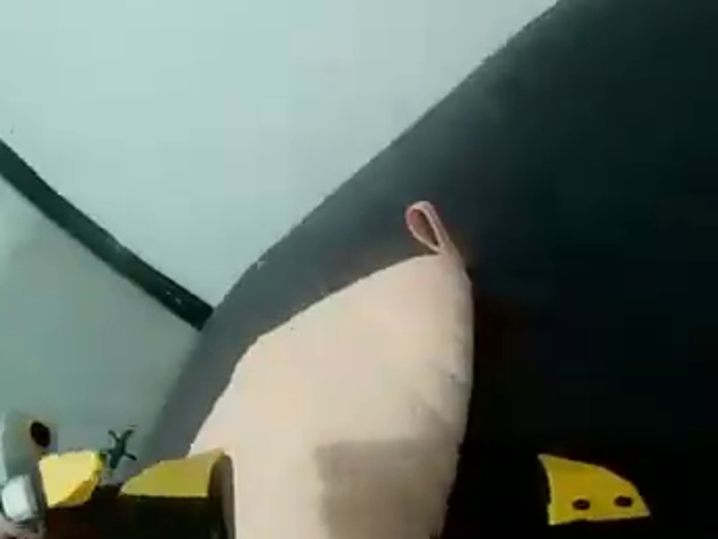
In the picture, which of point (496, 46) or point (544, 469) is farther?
point (496, 46)

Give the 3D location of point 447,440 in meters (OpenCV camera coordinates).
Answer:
(0.028, 0.056, 0.134)

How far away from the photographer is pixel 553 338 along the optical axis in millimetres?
136

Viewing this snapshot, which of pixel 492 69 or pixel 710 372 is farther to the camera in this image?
pixel 492 69

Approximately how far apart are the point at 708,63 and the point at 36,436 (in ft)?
1.501

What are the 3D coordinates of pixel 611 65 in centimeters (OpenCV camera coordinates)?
(14.1, -11.7, 19.9)

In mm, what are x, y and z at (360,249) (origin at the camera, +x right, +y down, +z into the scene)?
(1, -16, 364)

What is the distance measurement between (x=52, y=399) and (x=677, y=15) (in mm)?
1035

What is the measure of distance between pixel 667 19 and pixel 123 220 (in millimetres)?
986

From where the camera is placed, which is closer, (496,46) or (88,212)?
(496,46)

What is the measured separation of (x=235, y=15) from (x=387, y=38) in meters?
0.195

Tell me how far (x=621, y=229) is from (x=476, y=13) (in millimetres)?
372

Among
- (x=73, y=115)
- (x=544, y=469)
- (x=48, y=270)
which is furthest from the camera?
(x=48, y=270)

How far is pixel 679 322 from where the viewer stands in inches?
3.79

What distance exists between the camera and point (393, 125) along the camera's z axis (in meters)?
0.537

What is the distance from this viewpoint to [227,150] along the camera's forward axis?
2.108 feet

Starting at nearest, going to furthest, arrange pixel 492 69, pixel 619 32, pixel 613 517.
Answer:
1. pixel 613 517
2. pixel 619 32
3. pixel 492 69

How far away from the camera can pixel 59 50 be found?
1.829 feet

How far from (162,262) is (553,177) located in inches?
36.85

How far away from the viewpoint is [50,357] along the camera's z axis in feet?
2.391

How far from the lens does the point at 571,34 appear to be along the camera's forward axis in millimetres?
270

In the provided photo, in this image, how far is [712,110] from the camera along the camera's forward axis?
0.118 meters

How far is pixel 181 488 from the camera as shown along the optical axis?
3.51 inches
